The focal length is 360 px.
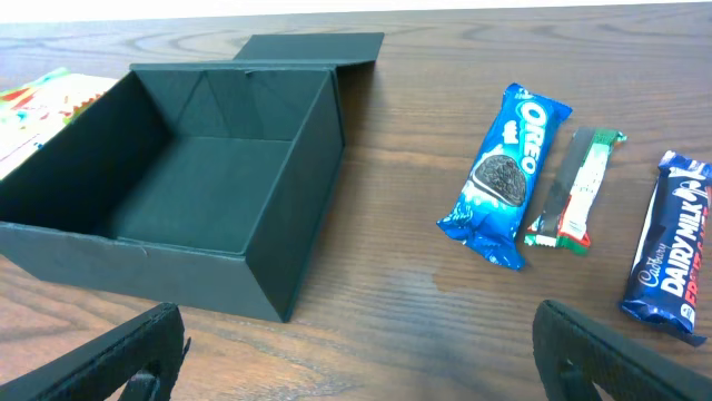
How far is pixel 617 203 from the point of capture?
0.876ft

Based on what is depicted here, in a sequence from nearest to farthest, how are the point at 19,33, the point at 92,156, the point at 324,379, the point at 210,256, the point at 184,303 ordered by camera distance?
the point at 210,256 → the point at 324,379 → the point at 184,303 → the point at 92,156 → the point at 19,33

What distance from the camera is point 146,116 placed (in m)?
0.35

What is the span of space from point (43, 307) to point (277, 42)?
0.41 metres

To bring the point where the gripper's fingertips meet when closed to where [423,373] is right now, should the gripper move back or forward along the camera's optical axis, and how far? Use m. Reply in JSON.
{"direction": "forward", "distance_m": 0.110}

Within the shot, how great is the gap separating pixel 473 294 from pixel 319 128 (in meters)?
0.16

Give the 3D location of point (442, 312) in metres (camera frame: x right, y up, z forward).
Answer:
(0.056, -0.071, 0.227)

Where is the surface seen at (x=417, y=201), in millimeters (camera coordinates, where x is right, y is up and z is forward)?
(52, -2, 291)

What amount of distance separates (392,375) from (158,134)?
1.050 feet

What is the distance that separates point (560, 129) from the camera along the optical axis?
32.7 centimetres

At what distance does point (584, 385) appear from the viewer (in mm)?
75

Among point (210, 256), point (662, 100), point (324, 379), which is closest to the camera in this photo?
point (210, 256)

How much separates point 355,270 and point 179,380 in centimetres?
12.8

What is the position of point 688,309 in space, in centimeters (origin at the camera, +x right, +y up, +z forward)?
(18.3, -6.0, 19.5)

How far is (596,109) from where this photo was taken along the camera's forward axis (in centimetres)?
34.0

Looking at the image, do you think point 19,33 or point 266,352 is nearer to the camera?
point 266,352

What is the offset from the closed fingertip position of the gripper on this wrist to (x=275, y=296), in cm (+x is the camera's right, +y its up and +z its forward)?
(-4.6, -2.3, 12.0)

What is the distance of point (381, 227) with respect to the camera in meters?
0.28

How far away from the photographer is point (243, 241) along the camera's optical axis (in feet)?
0.93

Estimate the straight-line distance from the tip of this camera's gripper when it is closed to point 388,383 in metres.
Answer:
0.13

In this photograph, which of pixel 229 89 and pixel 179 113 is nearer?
pixel 229 89

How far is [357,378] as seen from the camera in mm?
207

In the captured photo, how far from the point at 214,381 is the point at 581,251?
244mm

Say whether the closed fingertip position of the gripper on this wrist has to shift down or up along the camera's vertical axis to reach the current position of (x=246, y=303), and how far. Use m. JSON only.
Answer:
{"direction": "down", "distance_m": 0.029}

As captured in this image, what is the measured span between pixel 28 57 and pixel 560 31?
80.4 centimetres

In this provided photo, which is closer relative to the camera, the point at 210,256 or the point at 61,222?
the point at 210,256

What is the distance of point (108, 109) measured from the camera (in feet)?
1.02
